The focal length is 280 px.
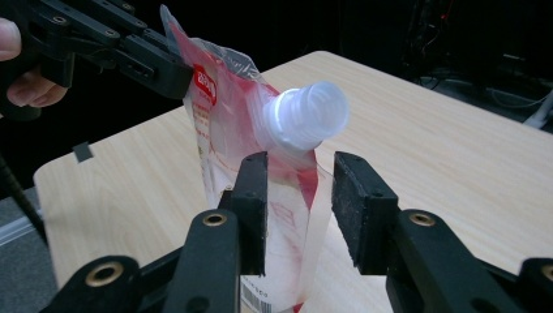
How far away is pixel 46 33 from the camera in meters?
0.143

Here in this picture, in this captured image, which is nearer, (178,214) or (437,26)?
(178,214)

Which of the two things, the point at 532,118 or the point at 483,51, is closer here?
the point at 532,118

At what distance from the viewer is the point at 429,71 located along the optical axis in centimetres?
178.0

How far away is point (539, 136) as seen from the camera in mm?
402

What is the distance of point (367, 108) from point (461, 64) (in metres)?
1.600

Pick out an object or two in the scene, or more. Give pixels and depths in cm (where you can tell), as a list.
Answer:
- white screw cap (307, 118)
- pouch (222, 123): 16.0 cm

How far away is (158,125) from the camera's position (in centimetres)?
47.2

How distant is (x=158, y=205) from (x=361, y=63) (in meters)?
1.494

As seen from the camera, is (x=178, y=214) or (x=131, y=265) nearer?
(x=131, y=265)

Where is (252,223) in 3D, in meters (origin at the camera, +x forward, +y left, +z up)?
(0.071, 0.006, -0.017)

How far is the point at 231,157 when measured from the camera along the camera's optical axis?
6.46 inches

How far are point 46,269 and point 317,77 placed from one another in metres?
1.083

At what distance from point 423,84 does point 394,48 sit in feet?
1.204

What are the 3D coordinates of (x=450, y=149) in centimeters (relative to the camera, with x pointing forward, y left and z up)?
(39.2, -24.3, 1.0)

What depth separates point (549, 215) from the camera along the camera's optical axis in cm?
30.6

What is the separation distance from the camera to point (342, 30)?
1498mm

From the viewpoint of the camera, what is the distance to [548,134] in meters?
0.403
